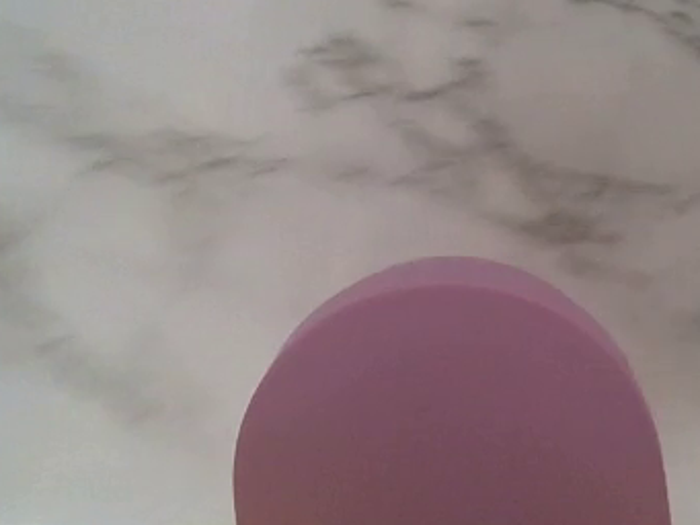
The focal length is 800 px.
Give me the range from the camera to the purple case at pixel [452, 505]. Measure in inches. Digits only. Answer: 2.8
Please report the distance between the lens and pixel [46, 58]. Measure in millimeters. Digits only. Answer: 129
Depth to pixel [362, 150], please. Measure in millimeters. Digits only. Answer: 119
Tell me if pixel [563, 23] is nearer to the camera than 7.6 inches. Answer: Yes
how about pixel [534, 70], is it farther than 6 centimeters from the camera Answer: Yes
